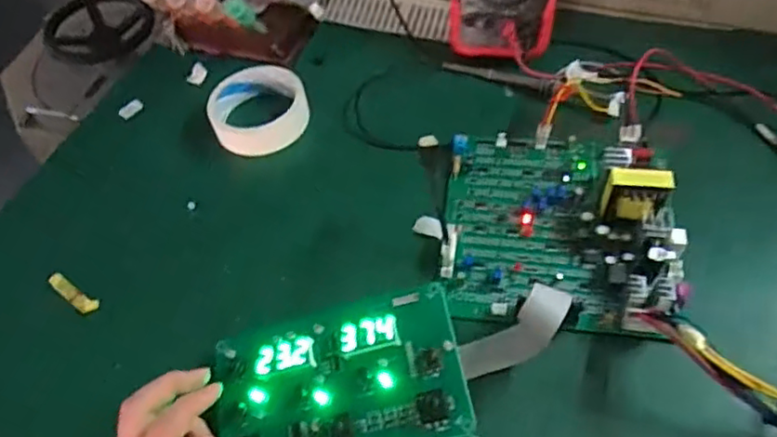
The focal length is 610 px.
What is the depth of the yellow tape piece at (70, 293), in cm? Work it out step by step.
Endpoints: (48, 277), (95, 310)
Real size ≈ 4.6 cm
Size in the image = √((95 − 48)² + (310 − 277)²) = 57 px
Depth = focal length × real size ÷ size in the image = 610 × 4.6 ÷ 57 = 49.2 cm
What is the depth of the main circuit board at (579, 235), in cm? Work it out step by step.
Endpoints: (441, 242), (688, 241)
Real size ≈ 19.0 cm
Size in the image = √((688 − 441)² + (242 − 241)²) = 247 px
Depth = focal length × real size ÷ size in the image = 610 × 19.0 ÷ 247 = 46.9 cm
